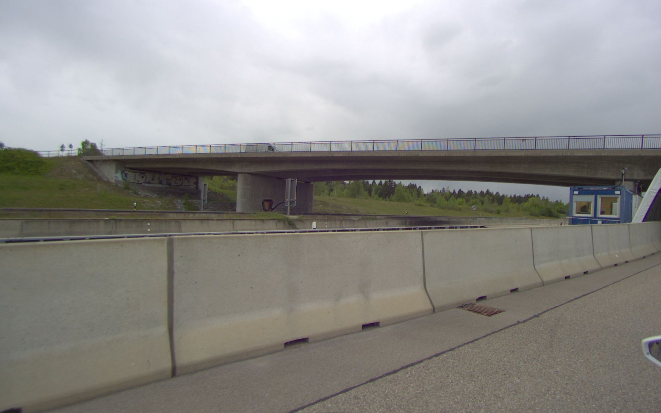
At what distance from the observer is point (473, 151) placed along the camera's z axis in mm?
32235

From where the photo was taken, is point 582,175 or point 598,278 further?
point 582,175

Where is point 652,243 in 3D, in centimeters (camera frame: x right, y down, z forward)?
(1284, 132, 1361)

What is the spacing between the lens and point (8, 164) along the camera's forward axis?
149 feet

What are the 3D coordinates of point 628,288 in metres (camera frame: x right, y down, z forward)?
(5.74, 1.49, 6.59)

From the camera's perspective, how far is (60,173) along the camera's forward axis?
4906 cm

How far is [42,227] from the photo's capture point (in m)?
15.8

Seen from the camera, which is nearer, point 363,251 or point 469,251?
point 363,251

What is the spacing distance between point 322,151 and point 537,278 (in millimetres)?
35805

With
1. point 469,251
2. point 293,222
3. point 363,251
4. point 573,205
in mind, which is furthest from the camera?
point 293,222

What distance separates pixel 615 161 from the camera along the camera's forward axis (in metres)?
29.9

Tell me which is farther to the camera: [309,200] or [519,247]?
[309,200]

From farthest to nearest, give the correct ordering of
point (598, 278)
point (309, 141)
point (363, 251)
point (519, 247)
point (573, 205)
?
1. point (309, 141)
2. point (573, 205)
3. point (598, 278)
4. point (519, 247)
5. point (363, 251)

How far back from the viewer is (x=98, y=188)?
158ft

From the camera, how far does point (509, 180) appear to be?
42052mm

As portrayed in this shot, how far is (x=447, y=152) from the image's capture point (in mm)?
33134

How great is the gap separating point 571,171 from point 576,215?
45.8 feet

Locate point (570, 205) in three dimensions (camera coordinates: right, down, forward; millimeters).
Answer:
(14008, -207, 19981)

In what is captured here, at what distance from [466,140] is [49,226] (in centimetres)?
3176

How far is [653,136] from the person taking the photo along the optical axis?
27438 millimetres

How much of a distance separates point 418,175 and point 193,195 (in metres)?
37.4

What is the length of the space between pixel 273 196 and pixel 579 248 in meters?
42.0

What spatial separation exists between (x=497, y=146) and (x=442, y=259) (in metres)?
30.3
